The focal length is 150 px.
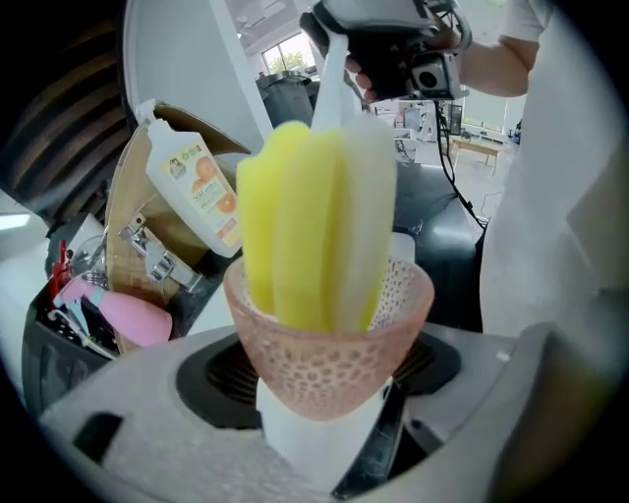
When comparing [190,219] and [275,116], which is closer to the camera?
[190,219]

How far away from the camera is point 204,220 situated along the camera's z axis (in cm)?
20.4

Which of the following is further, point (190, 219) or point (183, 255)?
point (183, 255)

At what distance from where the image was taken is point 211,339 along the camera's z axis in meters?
0.085

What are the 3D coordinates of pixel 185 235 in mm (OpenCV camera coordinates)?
(-280, -30, 251)

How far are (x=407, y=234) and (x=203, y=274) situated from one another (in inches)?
15.13

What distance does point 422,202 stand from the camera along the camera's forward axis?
0.770 feet

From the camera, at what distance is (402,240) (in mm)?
199

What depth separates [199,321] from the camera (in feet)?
0.666

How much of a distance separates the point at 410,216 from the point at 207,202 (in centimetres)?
33.4

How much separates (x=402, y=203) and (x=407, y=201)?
0.040ft

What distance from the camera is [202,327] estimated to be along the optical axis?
0.630ft

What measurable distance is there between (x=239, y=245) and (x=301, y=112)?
42.78 inches

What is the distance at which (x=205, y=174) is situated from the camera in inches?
7.41

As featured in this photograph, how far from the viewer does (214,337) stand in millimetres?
89

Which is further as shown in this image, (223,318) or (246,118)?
(246,118)

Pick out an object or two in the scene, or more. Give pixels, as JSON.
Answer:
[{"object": "sponge brush", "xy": [315, 217]}, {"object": "cup", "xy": [329, 359]}]

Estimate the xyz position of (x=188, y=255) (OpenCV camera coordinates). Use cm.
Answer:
(-28.9, 1.4, 26.9)
